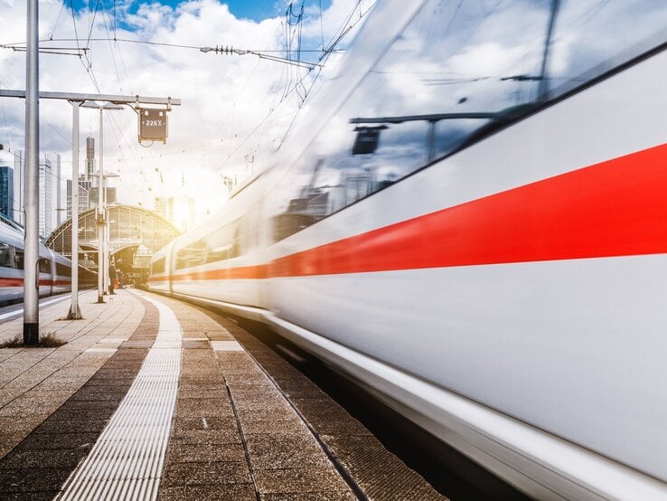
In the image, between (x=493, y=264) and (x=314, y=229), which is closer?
(x=493, y=264)

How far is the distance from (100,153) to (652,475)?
71.6 feet

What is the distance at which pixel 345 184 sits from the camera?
466 centimetres

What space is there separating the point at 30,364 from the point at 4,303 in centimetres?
1464

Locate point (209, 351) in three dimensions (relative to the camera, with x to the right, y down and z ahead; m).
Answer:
(-1.62, 1.32, 7.76)

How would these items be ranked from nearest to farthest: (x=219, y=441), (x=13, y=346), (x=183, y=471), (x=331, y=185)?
(x=183, y=471) → (x=219, y=441) → (x=331, y=185) → (x=13, y=346)

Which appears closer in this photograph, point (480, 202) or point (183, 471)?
point (480, 202)

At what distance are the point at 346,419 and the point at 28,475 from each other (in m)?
2.15

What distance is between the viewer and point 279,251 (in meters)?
7.57

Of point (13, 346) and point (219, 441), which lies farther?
point (13, 346)

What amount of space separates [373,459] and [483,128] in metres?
1.99

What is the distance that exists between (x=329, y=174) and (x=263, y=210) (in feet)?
13.3

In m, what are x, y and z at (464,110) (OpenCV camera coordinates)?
(0.60, -0.64, 2.72)

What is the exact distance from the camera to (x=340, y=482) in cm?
299

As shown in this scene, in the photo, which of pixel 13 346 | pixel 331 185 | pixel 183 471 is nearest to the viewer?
pixel 183 471

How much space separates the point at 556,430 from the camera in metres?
1.90

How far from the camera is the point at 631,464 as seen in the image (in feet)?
5.22

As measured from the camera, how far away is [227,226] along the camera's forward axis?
12758 millimetres

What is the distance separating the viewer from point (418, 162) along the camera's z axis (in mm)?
3207

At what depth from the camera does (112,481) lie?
2.94 metres

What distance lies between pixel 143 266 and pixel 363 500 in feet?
202

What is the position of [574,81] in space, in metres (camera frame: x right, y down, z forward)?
(0.80, -0.56, 1.97)

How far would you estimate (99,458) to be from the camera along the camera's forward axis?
129 inches
